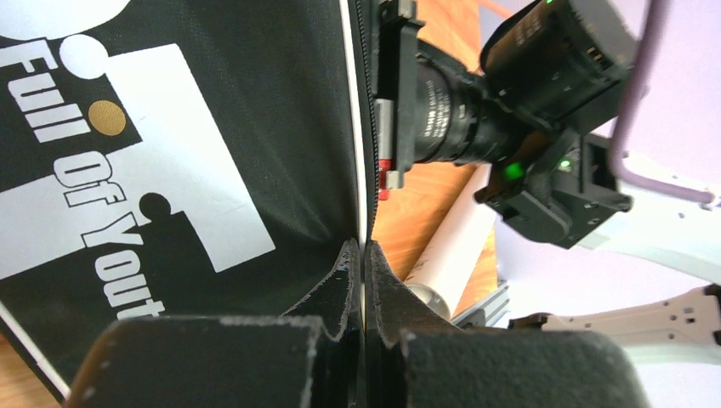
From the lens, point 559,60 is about 0.180m away.
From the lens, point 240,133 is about 0.156m away.
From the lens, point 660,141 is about 0.684m away.
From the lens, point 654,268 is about 0.691m away.
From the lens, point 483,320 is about 0.652m away.
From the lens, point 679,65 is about 0.667m away.
